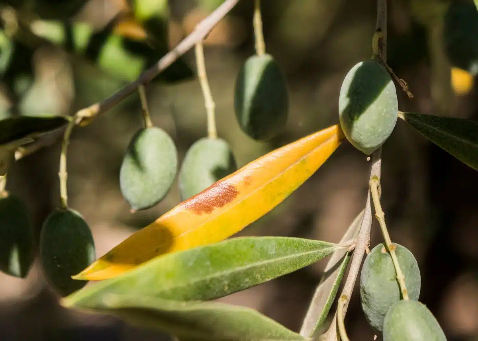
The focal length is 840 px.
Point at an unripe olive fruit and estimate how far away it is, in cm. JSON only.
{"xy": [368, 106], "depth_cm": 17.8}
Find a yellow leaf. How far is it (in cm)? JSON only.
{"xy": [222, 205], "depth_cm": 18.5}
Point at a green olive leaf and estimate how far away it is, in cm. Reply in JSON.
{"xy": [213, 269], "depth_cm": 16.3}
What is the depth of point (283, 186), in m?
0.192
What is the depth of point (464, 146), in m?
0.182
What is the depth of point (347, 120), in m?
0.181
